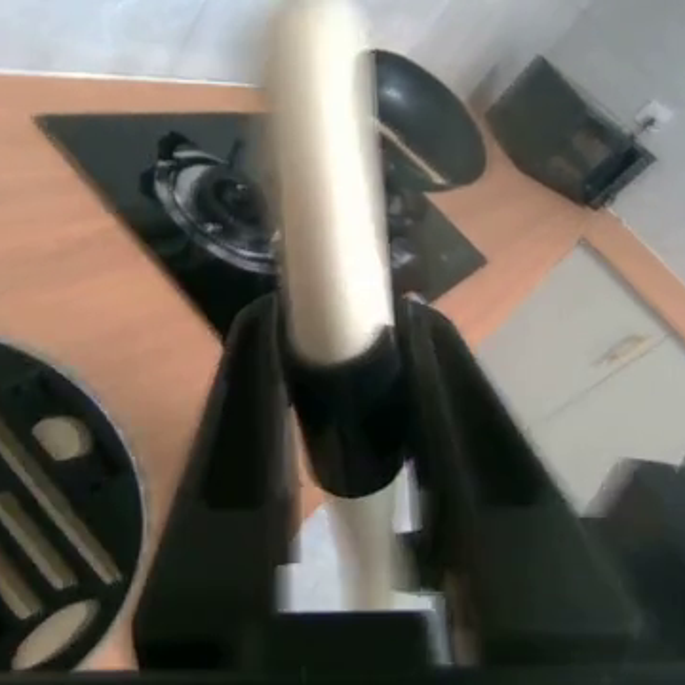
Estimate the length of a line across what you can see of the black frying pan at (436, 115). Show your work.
Actual size: about 15.4 cm
Opposite edges: (381, 124), (467, 111)
Apparent size = sqrt((467 - 381)^2 + (124 - 111)^2) = 87 px
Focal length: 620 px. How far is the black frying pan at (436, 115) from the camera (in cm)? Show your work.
Depth = focal length * actual size / apparent size = 620 * 15.4 / 87 = 109.7 cm
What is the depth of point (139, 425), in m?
0.51
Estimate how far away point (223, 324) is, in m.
0.65
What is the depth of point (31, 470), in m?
0.22
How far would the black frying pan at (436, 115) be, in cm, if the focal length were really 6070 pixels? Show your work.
Depth = focal length * actual size / apparent size = 6070 * 15.4 / 87 = 1074.5 cm
